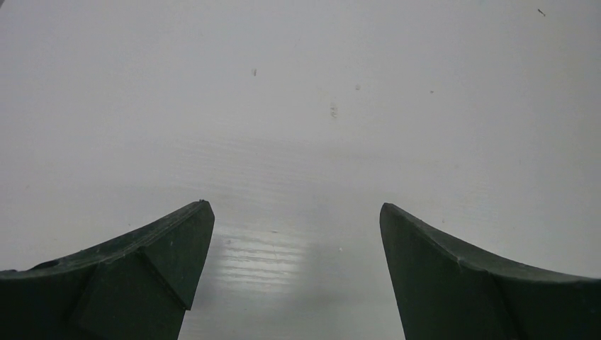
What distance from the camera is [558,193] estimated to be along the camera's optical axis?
0.918 ft

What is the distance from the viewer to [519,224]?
0.259 meters

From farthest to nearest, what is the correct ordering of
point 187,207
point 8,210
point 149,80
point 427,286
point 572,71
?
point 572,71 > point 149,80 > point 8,210 > point 187,207 > point 427,286

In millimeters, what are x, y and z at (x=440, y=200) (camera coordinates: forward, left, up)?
(251, -111, -22)

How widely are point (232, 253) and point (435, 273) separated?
0.147m

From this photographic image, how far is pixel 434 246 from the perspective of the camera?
0.089 meters

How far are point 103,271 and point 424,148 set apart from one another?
25.2cm

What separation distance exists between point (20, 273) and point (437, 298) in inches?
3.85

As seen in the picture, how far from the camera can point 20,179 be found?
7.63 inches

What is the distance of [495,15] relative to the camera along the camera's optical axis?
35.5cm

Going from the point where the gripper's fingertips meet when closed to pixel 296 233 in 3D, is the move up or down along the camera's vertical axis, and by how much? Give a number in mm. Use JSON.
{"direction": "down", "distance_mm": 26}

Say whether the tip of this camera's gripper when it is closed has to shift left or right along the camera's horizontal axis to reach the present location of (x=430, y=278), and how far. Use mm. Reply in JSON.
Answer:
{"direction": "right", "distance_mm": 42}

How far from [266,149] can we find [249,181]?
2.9 centimetres

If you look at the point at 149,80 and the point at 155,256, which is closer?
the point at 155,256

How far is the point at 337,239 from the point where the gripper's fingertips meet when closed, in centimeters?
8.4

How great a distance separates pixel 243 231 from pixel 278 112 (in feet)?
0.326

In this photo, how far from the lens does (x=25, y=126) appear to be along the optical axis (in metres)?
0.206

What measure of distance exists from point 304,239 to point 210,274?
0.066 metres

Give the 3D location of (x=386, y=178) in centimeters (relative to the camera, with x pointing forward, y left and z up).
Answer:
(24.8, -6.6, -0.4)

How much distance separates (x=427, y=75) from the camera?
0.298 meters

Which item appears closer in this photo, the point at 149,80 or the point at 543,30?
the point at 149,80

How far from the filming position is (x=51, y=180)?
19.7cm

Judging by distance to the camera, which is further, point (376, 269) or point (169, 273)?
point (376, 269)

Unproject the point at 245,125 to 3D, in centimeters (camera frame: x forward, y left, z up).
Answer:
(24.0, 4.6, 3.8)

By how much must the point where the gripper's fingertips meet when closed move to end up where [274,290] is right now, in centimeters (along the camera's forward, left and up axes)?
(5.2, 1.5, -6.0)

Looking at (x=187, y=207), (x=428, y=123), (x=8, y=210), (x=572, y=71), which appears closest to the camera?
(x=187, y=207)

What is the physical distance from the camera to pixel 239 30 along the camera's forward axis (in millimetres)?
271
